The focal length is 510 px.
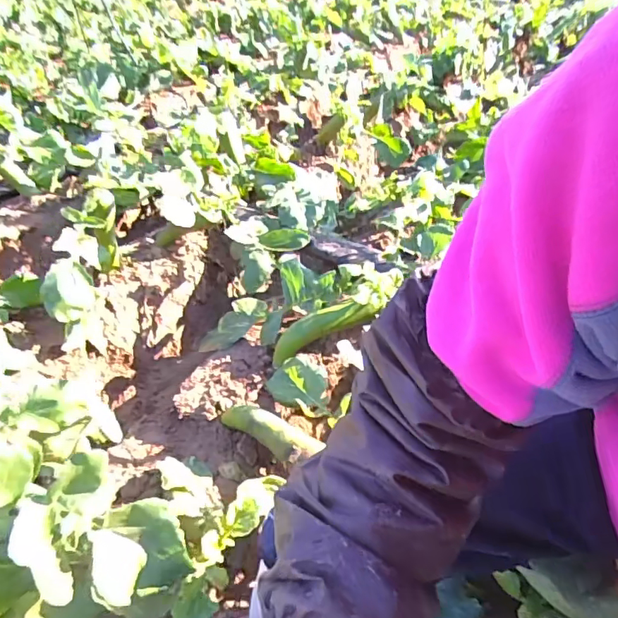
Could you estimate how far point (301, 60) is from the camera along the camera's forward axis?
1.82 metres

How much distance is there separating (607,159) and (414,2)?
2.62 meters

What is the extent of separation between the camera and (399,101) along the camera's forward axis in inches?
61.82

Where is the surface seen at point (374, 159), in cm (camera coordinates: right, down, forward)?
(19.7, -44.9, 155.7)

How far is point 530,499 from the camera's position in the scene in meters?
0.42

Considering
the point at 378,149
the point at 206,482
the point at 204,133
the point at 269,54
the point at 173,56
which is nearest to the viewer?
the point at 206,482

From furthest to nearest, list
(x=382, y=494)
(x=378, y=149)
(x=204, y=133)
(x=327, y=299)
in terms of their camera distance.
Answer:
(x=378, y=149), (x=204, y=133), (x=327, y=299), (x=382, y=494)

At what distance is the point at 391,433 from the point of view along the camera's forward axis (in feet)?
1.05

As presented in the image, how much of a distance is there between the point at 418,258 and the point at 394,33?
165.0 centimetres

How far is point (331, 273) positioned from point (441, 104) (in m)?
1.14

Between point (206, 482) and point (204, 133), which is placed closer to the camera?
point (206, 482)

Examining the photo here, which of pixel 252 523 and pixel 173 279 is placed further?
pixel 173 279

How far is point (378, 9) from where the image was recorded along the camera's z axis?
2.28 metres

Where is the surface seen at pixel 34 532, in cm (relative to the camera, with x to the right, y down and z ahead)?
(-30.8, 25.1, 57.7)

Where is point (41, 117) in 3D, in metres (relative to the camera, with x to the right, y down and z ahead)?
(-0.856, -0.611, 1.695)

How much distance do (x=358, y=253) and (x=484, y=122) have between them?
1.950 feet

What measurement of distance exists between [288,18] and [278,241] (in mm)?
1575

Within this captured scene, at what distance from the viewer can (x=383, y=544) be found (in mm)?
298

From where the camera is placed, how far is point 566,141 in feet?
0.57

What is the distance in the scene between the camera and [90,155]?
55.58 inches

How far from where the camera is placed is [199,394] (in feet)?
2.85

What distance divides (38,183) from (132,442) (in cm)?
91.2

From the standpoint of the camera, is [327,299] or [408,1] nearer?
[327,299]
